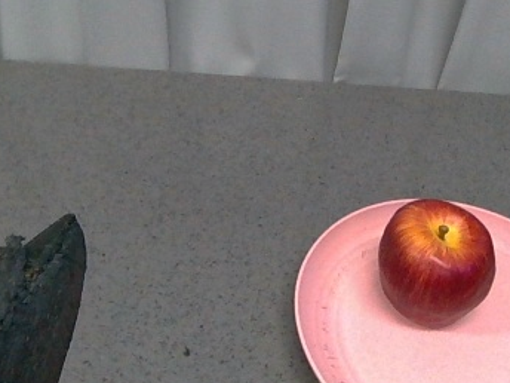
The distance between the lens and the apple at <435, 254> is 38.3 cm.
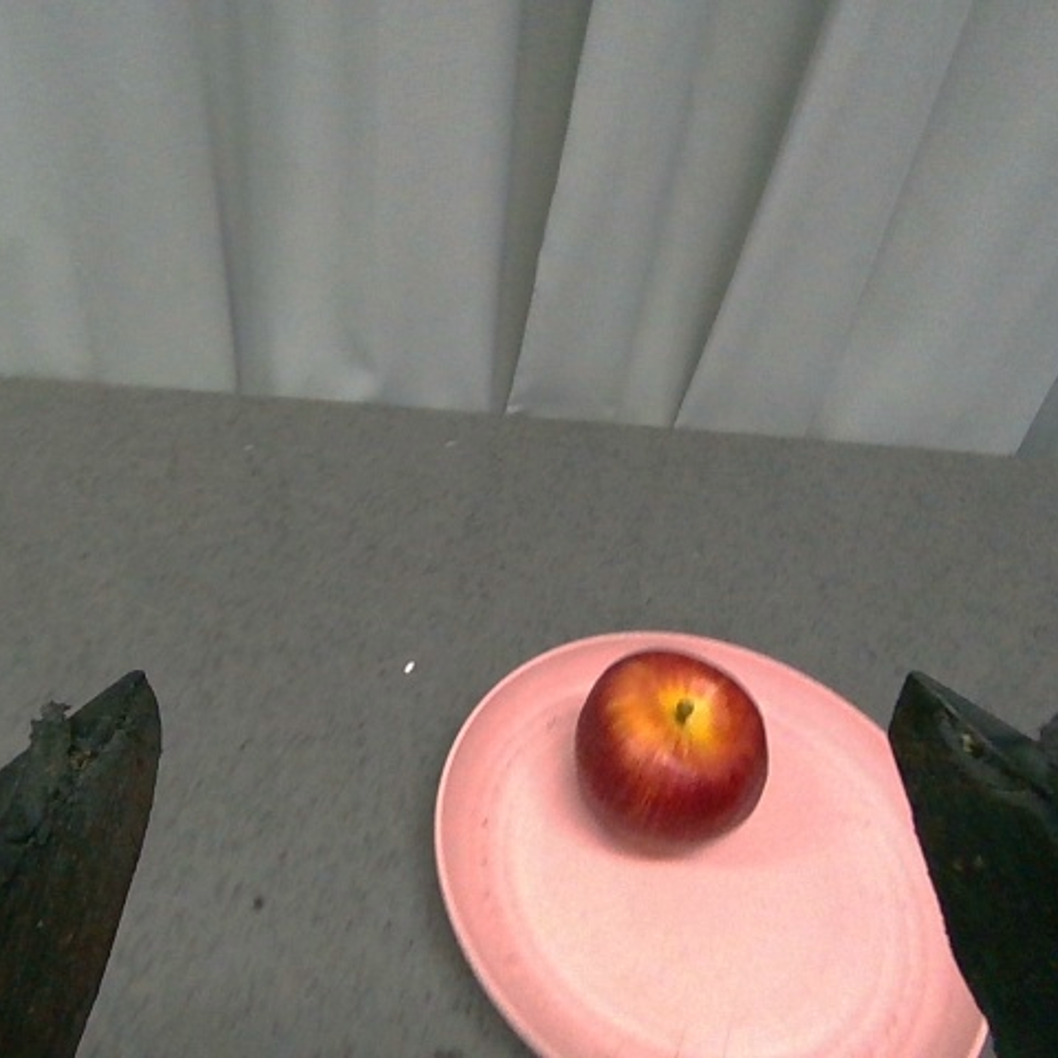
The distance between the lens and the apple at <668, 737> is 34.3 cm.
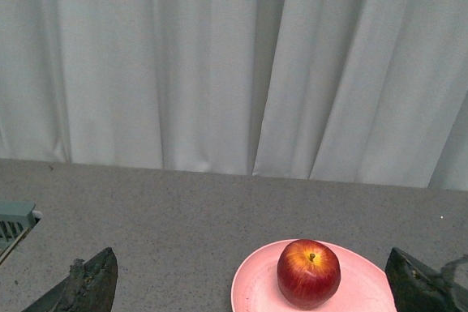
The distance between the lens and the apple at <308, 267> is 38.5 cm.
